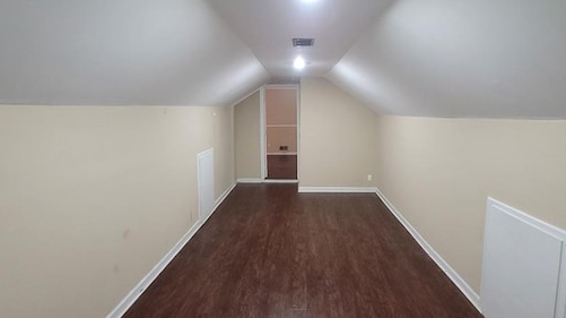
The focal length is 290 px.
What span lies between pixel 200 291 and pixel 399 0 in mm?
2728

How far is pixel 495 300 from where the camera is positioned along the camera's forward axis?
6.67 ft

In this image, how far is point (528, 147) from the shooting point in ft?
5.55

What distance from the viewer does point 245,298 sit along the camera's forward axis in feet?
8.51

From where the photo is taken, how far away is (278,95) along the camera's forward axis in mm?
9044

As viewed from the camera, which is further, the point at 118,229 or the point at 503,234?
the point at 118,229

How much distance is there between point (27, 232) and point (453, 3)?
2.34m

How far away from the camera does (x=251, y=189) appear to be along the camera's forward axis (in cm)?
611

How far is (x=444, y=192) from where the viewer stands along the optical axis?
2784 millimetres

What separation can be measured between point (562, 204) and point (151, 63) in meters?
2.54

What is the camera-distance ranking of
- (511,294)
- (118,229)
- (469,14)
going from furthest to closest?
1. (118,229)
2. (511,294)
3. (469,14)

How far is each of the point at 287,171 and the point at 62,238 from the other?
19.4 feet

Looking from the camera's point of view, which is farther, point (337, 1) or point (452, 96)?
point (452, 96)

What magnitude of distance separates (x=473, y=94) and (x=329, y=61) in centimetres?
186

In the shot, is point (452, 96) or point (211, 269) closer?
point (452, 96)

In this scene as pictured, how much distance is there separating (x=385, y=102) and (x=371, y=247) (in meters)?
1.86

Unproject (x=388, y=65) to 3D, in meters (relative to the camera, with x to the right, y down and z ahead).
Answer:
(0.89, -0.79, 2.34)

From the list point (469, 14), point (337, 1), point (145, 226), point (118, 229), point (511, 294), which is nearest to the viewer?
point (469, 14)

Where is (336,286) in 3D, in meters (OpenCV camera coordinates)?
(0.50, 1.17, 2.70)

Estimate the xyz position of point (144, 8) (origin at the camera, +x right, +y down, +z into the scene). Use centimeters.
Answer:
(-62, -68, 133)

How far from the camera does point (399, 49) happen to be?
1.93 meters

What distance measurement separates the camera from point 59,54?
128cm

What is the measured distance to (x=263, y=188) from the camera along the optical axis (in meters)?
6.17
